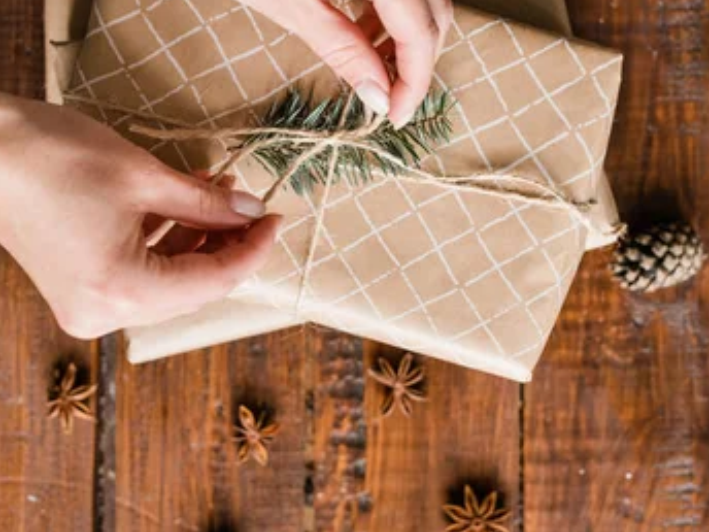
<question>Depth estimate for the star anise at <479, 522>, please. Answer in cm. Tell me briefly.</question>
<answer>About 72.6 cm from the camera.</answer>
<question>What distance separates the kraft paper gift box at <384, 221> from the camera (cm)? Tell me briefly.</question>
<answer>Roughly 66.9 cm.</answer>
